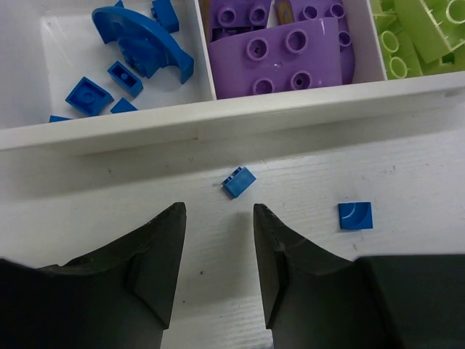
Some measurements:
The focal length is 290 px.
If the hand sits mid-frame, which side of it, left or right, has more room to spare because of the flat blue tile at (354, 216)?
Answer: Left
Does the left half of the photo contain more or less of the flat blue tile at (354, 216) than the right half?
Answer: Less
